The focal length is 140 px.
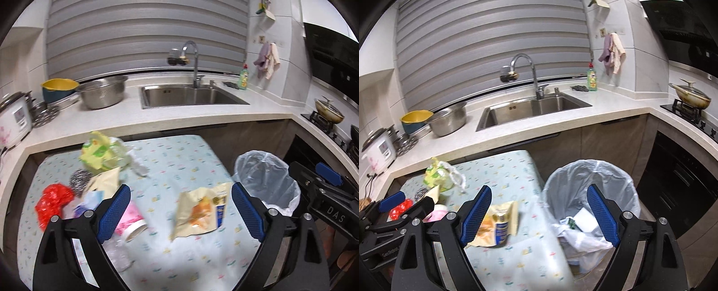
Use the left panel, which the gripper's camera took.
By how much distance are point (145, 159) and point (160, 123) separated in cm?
13.8

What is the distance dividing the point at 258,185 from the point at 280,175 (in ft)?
0.39

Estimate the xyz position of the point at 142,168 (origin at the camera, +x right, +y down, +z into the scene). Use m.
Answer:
(-0.091, 0.057, 0.322)

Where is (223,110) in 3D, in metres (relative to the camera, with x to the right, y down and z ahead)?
(0.186, -0.149, 0.561)

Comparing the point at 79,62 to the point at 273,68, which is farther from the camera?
the point at 273,68

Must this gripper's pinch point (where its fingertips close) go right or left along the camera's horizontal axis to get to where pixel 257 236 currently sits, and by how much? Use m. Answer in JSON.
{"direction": "right", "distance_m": 0.047}

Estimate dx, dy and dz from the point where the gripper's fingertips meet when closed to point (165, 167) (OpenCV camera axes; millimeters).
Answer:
(-42, 26, 247)

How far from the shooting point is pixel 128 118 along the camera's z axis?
1.523ft

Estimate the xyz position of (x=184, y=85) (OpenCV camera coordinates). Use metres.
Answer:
(0.035, -0.434, 0.929)

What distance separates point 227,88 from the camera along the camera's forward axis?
3.083 feet

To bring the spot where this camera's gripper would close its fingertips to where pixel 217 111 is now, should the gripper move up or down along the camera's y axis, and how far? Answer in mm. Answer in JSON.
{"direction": "up", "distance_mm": 174}

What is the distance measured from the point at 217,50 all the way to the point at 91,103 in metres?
1.00

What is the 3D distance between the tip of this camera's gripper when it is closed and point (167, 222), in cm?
17.4

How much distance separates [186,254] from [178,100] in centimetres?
90.5

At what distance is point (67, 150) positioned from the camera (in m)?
0.40

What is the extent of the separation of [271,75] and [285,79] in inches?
5.51

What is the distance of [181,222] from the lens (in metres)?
0.22

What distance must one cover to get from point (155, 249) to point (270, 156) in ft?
1.50

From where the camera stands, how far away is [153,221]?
25.0 centimetres

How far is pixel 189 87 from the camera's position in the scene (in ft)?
2.99

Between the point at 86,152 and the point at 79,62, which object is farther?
the point at 79,62

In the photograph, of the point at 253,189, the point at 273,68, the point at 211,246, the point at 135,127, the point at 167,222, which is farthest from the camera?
the point at 273,68

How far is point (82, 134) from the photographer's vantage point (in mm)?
384

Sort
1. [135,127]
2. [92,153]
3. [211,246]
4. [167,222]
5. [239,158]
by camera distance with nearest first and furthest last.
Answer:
[211,246] → [167,222] → [92,153] → [239,158] → [135,127]

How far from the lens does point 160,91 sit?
873mm

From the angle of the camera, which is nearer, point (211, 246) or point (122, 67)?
point (211, 246)

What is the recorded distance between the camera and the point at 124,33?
2.101ft
